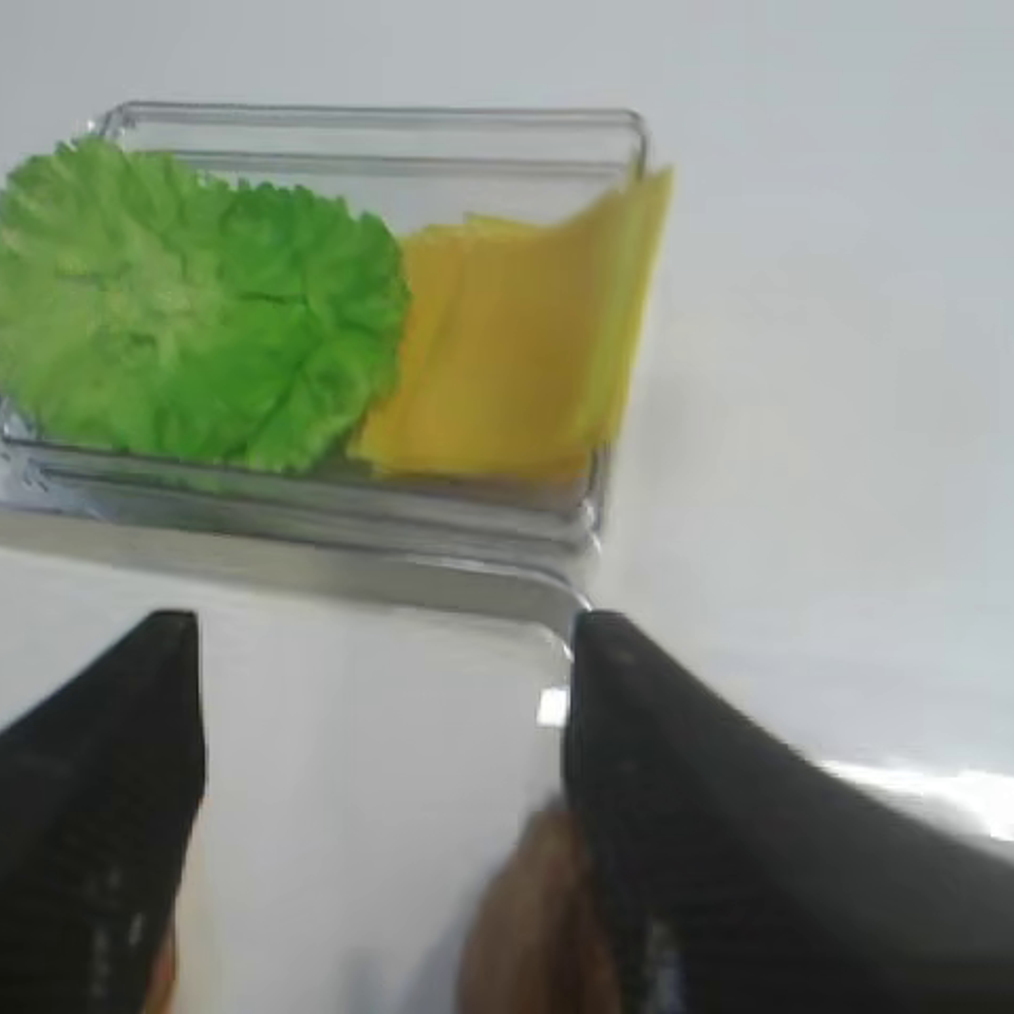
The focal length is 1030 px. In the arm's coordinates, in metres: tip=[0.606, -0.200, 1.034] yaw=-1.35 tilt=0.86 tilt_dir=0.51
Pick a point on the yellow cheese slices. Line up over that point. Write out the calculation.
Yellow cheese slices: at (518, 339)
Spot straight below the gripper: (608, 847)
Gap right in the picture ≈ -0.008 m
Gap up in the picture ≈ 0.145 m
Picture right, in the arm's axes = (cos(yaw), sin(yaw)) = (cos(-1.35), sin(-1.35)) = (0.219, -0.976)
Picture up, in the arm's axes = (-sin(yaw), cos(yaw)) = (0.976, 0.219)
Move = gap right × picture right + gap up × picture up = -0.008 × (0.219, -0.976) + 0.145 × (0.976, 0.219) = (0.140, 0.040) m
Goal = tip + move = (0.606, -0.200) + (0.140, 0.040) = (0.746, -0.160) m
Distance to move = √(0.140² + 0.040²) = 0.146 m
Lined up before moving (within 0.02 m)? 0.146 ≥ 0.02, so no
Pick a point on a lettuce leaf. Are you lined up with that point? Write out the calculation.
Lettuce leaf: at (191, 301)
Spot straight below the gripper: (608, 847)
Gap right in the picture ≈ -0.120 m
Gap up in the picture ≈ 0.178 m
Picture right, in the arm's axes = (cos(yaw), sin(yaw)) = (cos(-1.35), sin(-1.35)) = (0.219, -0.976)
Picture up, in the arm's axes = (-sin(yaw), cos(yaw)) = (0.976, 0.219)
Move = gap right × picture right + gap up × picture up = -0.120 × (0.219, -0.976) + 0.178 × (0.976, 0.219) = (0.147, 0.156) m
Goal = tip + move = (0.606, -0.200) + (0.147, 0.156) = (0.753, -0.044) m
Distance to move = √(0.147² + 0.156²) = 0.214 m
Lined up (within 0.02 m)? 0.214 ≥ 0.02, so no
